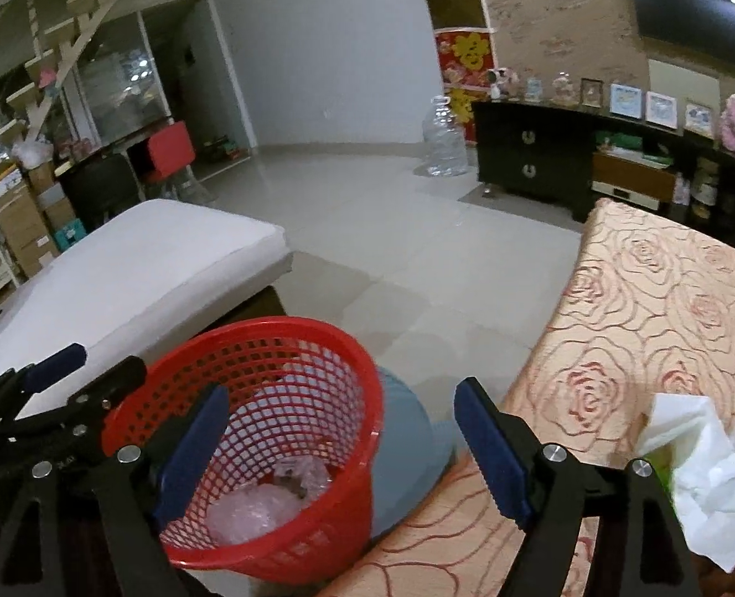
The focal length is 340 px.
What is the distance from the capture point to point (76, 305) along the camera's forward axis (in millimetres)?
443

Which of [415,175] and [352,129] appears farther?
[352,129]

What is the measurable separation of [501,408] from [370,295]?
2.710 ft

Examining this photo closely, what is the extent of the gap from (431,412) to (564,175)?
1.041 m

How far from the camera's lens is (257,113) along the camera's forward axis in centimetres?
299.7

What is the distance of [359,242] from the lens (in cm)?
133.1

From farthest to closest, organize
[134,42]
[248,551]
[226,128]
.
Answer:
[226,128] → [134,42] → [248,551]

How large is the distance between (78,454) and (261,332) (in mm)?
195

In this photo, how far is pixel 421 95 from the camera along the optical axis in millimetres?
1794

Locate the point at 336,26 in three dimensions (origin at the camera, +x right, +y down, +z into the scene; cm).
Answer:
(-17.1, -187.5, 180.2)

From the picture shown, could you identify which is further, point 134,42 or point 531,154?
point 134,42

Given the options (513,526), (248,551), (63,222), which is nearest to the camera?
(248,551)

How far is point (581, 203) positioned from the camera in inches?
44.06

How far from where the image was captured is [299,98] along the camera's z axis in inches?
98.80

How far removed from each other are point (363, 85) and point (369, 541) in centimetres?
244.3

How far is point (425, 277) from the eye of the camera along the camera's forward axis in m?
1.069

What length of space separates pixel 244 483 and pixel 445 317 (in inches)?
27.98

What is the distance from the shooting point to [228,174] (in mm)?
3008

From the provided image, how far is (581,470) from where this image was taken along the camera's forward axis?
0.212 ft

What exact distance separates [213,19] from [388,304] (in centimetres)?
364.1

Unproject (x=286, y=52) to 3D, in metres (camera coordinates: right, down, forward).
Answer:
(-0.628, -2.039, 2.228)

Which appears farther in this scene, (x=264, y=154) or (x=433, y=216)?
(x=264, y=154)

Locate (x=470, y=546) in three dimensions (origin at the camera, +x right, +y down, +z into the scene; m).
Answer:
(0.066, 0.150, 0.161)
